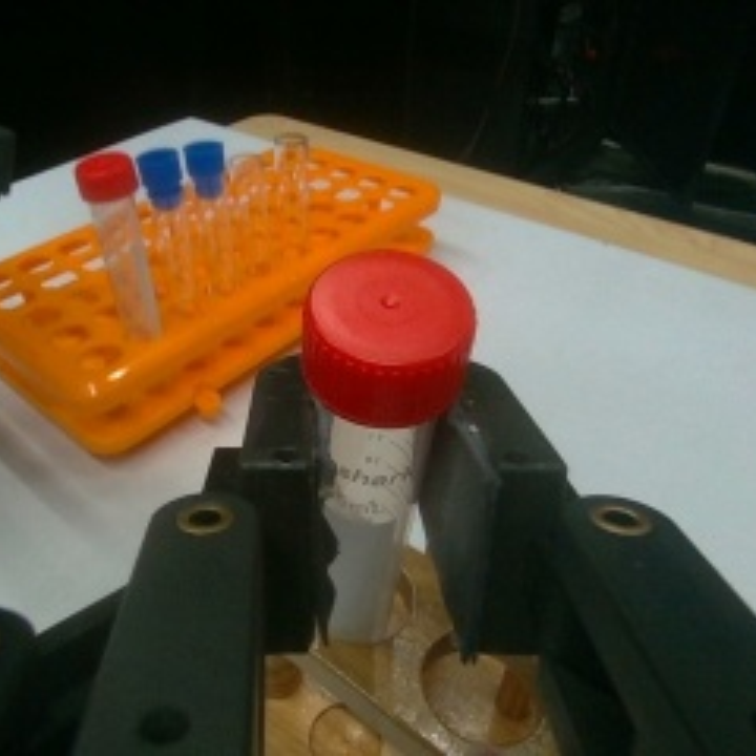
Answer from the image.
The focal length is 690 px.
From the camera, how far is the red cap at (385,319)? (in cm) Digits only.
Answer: 6.8
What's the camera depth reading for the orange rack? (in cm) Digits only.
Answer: 26.4
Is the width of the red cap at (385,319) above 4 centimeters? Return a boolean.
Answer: false
